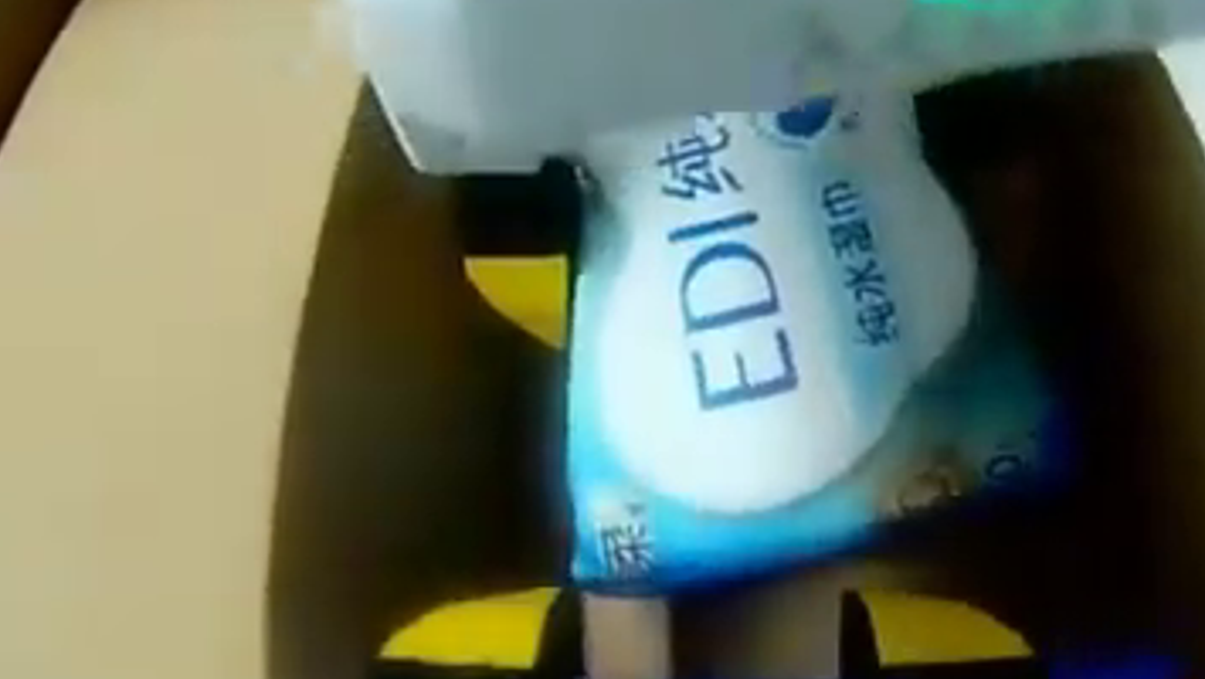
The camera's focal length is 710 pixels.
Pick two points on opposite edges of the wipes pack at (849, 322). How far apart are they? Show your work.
Real size ≈ 8.3 cm
Edges: (569, 372), (1003, 295)
Size in the image = √((1003 − 569)² + (372 − 295)²) = 441 px
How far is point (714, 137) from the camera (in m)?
0.131
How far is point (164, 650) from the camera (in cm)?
8.2
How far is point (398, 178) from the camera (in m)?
0.144
